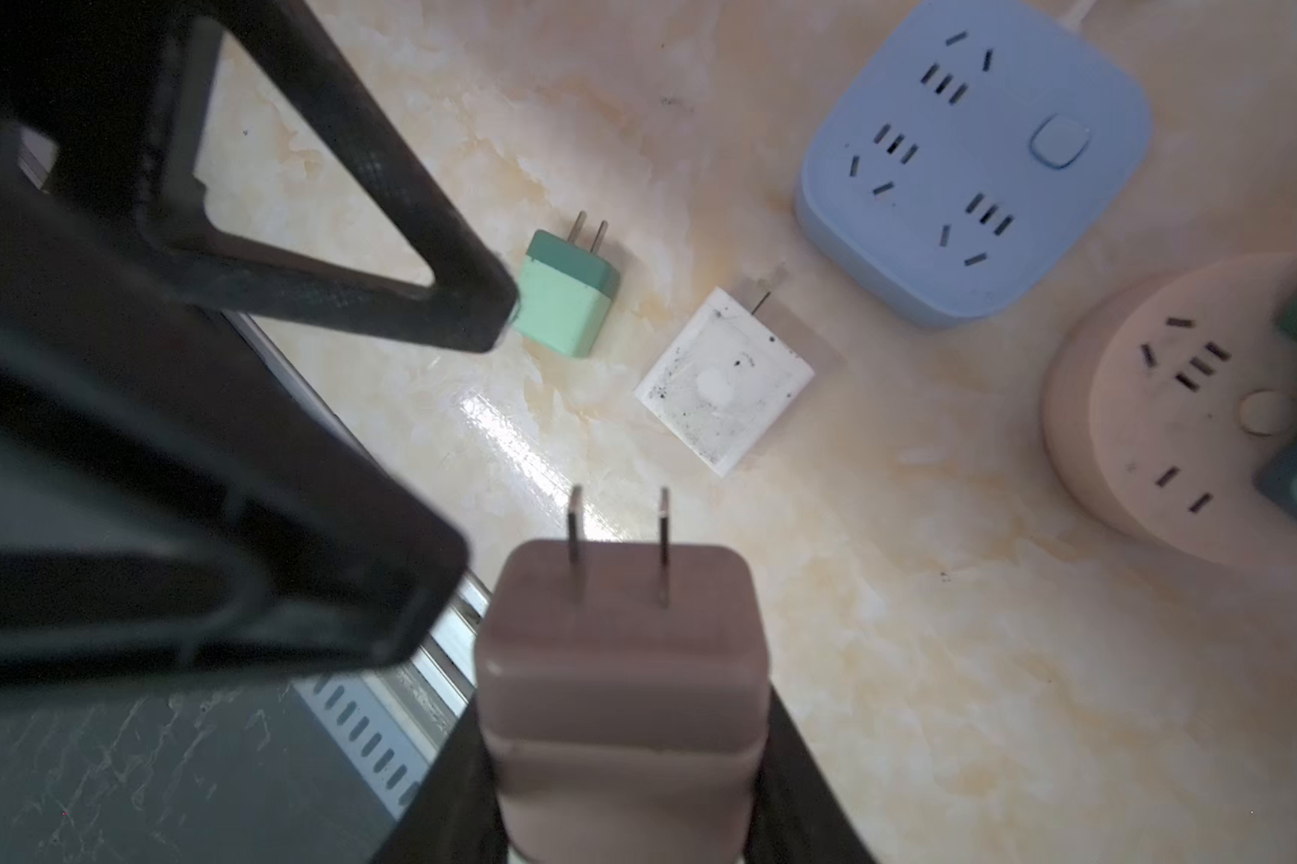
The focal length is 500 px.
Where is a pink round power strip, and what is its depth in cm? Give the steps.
Location: (1183, 389)
Opposite edges: (1191, 271), (1191, 553)
Span in the image = 553 - 271 = 282 px
True span ~ 9.2 cm
Depth = focal length * true span / span in the image = 500 * 9.2 / 282 = 16.3 cm
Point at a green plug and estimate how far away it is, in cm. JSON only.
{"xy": [566, 277], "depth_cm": 22.7}
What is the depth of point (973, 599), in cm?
21.7
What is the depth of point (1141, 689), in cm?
20.4
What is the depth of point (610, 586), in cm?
7.5
